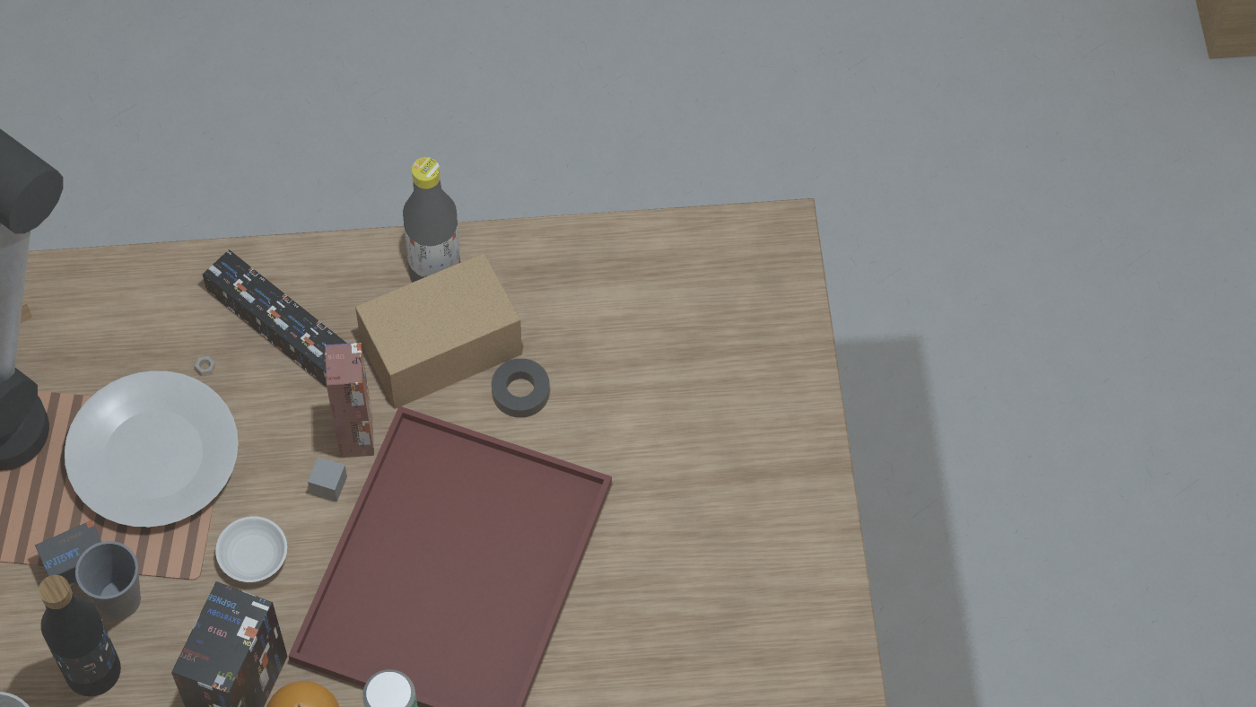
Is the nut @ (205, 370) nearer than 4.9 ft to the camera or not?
no
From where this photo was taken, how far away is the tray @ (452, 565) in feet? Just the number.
9.1
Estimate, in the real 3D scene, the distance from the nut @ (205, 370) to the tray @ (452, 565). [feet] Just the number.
1.2
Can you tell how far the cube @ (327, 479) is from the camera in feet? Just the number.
9.1
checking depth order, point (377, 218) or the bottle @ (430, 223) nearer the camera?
bottle @ (430, 223)
